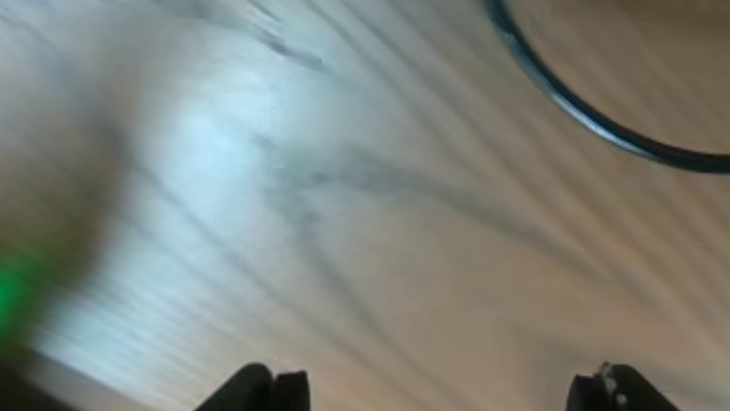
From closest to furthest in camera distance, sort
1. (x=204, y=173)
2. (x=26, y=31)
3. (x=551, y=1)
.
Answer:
(x=551, y=1), (x=26, y=31), (x=204, y=173)

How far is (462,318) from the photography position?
0.247m

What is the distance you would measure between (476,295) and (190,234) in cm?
8.9

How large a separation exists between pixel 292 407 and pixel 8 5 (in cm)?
13.7

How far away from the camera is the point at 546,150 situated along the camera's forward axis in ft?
0.652

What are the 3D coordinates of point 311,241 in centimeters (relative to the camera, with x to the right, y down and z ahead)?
(-1.5, 1.0, 23.0)

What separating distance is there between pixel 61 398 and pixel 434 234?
0.539 ft

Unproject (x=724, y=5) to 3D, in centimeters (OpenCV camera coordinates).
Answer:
(8.3, -4.6, 16.5)

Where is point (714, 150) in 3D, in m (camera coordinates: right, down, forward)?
(0.093, -0.014, 0.192)

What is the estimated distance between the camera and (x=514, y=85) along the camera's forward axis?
0.611 ft

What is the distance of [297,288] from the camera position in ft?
0.805

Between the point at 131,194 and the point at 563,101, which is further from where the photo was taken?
the point at 131,194

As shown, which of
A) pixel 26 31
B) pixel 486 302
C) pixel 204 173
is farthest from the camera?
pixel 486 302

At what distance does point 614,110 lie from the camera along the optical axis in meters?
0.188

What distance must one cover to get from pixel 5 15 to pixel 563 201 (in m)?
0.152

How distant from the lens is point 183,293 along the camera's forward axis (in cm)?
25.3

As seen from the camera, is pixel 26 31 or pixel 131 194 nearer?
pixel 26 31

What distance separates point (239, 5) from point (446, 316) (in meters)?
0.120

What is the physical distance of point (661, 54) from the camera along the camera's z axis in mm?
175

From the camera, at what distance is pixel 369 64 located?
18.7 cm

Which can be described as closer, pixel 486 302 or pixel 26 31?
pixel 26 31

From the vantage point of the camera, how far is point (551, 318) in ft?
0.796

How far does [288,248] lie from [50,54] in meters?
0.085
